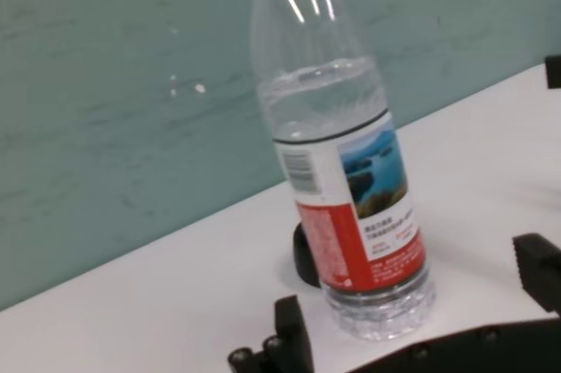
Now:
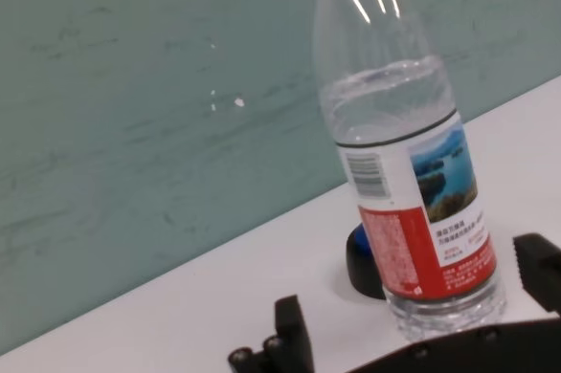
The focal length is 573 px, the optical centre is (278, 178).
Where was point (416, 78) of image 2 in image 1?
[347, 79]
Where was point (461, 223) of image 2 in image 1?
[389, 219]
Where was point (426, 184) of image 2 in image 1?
[355, 181]
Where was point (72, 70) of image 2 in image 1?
[28, 51]
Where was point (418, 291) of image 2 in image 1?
[348, 283]
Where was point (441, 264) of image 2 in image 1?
[369, 258]
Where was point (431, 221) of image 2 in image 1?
[359, 217]
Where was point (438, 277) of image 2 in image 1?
[367, 271]
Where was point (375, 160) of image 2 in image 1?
[306, 157]
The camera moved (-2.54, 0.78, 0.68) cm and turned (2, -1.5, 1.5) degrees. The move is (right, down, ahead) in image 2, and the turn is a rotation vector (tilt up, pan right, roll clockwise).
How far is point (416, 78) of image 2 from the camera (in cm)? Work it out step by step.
Match in image 1: (347, 79)
Lens distortion: small
Corrected for the turn = (347, 79) rotated by (-2, 1.5, -1.5) degrees = (359, 97)
Parallax in x = 359 - 416 = -57 px
Pixels from centre = 359 - 278 = 81 px
Depth = (focal length * move right - pixels from centre * move ahead) / parallax = (573 * (-2.54) - 81 * 0.68) / (-57) = (-1455.42 - 55.08) / (-57) = -1510.5 / (-57) = 26.5 cm
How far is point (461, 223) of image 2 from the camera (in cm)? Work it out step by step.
Match in image 1: (389, 219)
Lens distortion: small
Corrected for the turn = (389, 219) rotated by (-2, 1.5, -1.5) degrees = (406, 236)
Parallax in x = 406 - 461 = -55 px
Pixels from centre = 406 - 278 = 128 px
Depth = (focal length * move right - pixels from centre * move ahead) / parallax = (573 * (-2.54) - 128 * 0.68) / (-55) = (-1455.42 - 87.04) / (-55) = -1542.46 / (-55) = 28.0 cm
